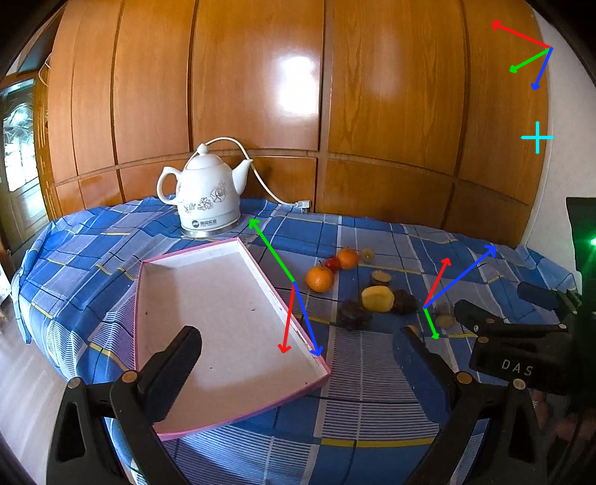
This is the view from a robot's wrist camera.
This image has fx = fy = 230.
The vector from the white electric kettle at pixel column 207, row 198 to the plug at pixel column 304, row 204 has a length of 0.261 metres.
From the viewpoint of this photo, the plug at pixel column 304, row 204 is 0.596 metres away.
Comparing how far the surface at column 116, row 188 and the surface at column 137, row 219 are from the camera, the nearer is the surface at column 137, row 219.
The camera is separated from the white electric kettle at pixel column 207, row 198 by 0.433 metres.
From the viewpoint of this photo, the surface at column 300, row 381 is 0.216 metres away.
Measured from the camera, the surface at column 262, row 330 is 0.272 metres away.
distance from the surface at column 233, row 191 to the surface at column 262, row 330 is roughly 0.324 metres
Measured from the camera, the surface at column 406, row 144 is 0.485 metres away.
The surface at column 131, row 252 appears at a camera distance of 0.404 metres.
